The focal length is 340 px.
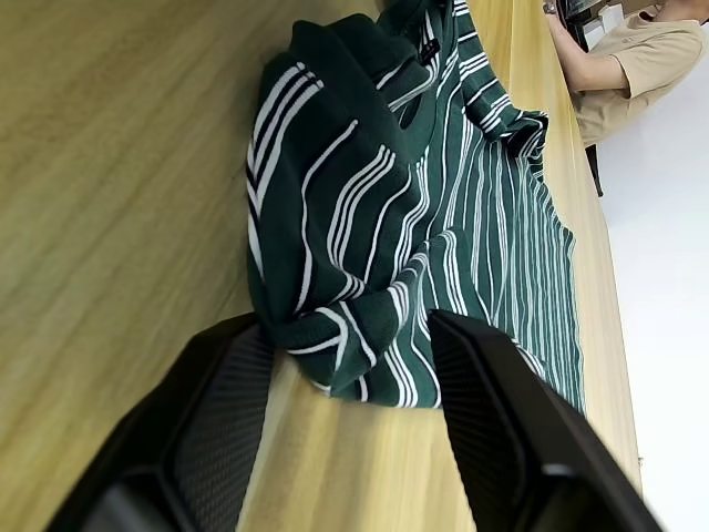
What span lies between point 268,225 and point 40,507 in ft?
0.271

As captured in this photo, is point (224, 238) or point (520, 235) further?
point (520, 235)

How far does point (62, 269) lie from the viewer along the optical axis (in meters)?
0.074

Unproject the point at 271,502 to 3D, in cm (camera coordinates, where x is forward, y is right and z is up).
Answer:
(9.9, -2.4, -6.3)

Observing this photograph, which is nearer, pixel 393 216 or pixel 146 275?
pixel 146 275

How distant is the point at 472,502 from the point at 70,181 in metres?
0.115

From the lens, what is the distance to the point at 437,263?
175 mm

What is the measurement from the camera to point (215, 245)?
9.7 cm

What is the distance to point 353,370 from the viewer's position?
11.0 centimetres

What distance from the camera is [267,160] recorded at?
0.108 m

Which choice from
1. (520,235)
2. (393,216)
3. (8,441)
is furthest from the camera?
(520,235)

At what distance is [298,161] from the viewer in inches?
4.48

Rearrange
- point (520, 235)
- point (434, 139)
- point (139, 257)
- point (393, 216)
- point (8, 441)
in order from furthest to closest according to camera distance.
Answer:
1. point (520, 235)
2. point (434, 139)
3. point (393, 216)
4. point (139, 257)
5. point (8, 441)

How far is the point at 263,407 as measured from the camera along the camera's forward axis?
88mm

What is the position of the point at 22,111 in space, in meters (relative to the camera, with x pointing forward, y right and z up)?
(0.073, -0.073, 0.039)

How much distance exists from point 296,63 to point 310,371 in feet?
0.332

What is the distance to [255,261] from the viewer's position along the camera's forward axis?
0.102 meters

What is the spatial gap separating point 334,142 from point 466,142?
6.30 inches

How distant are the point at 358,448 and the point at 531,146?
1.035 ft

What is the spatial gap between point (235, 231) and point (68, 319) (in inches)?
1.81

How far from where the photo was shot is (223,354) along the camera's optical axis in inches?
2.75

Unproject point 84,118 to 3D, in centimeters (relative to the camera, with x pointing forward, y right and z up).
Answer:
(8.1, -6.5, 4.1)

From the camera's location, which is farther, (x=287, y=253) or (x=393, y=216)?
(x=393, y=216)
